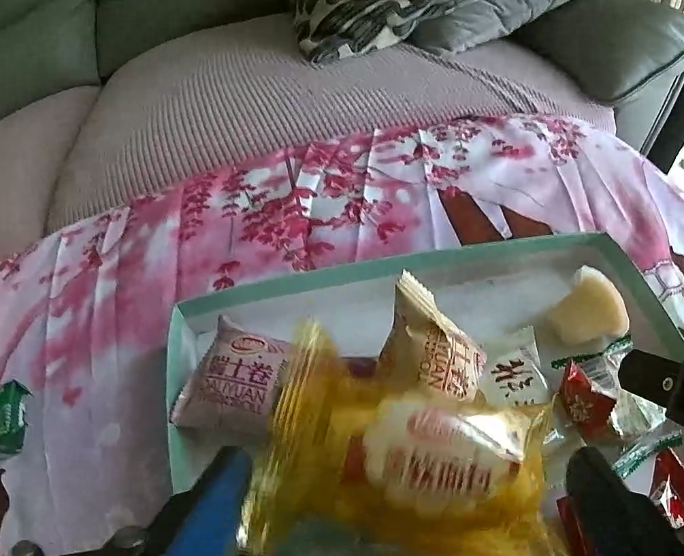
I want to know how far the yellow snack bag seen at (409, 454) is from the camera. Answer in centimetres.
It's 11 cm away.
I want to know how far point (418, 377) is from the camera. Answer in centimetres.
It's 16 cm away.
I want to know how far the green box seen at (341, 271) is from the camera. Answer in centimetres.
It's 24 cm away.
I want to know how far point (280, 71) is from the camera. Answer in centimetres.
It's 47 cm away.
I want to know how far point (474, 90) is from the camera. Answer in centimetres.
It's 47 cm away.
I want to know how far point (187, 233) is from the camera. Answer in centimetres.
It's 30 cm away.
